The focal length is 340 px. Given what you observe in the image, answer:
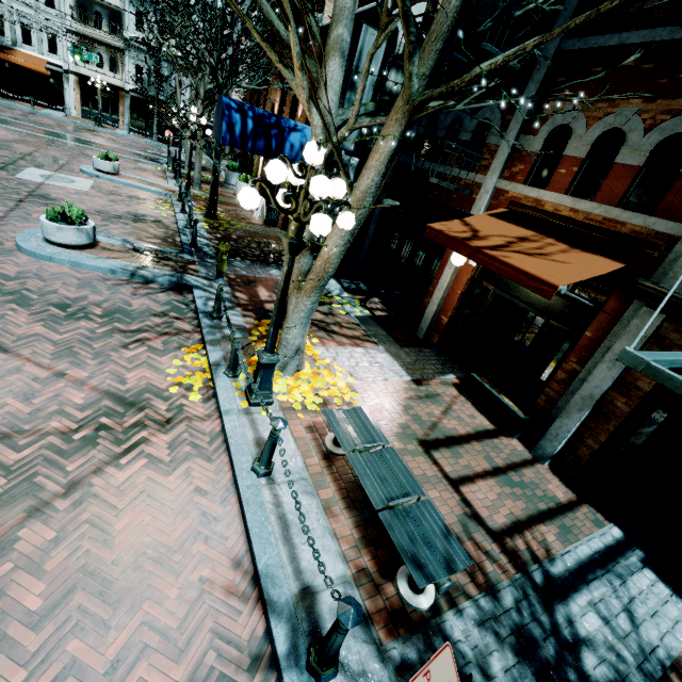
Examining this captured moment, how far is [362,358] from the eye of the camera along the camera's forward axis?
7.59 m

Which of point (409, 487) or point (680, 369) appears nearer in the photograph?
point (409, 487)

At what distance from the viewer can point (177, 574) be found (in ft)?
10.6

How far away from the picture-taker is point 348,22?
4.45 m

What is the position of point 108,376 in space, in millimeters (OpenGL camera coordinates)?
(-3505, -537, -5133)

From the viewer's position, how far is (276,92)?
17031mm

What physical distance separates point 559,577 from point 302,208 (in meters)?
5.52

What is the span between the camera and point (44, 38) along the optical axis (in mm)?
27734

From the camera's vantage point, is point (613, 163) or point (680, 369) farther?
point (613, 163)

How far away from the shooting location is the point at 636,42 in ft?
18.2

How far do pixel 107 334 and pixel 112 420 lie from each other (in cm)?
218

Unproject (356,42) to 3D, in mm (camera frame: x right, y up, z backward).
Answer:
(493, 9546, -10891)

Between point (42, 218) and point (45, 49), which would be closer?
point (42, 218)

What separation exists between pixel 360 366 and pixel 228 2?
19.1ft

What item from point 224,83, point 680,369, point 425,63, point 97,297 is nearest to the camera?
point 425,63

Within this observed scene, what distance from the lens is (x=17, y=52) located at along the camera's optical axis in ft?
88.5

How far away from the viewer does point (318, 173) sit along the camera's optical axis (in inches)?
146

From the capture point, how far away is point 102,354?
5516 mm

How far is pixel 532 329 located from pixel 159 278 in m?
9.05

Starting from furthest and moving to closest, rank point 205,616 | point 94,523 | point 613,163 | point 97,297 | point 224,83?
point 224,83 → point 97,297 → point 613,163 → point 94,523 → point 205,616

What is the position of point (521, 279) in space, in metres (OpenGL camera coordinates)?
(2.74, 0.93, -5.17)

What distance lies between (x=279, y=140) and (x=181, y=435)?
9.76 meters

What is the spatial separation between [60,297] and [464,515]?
796cm
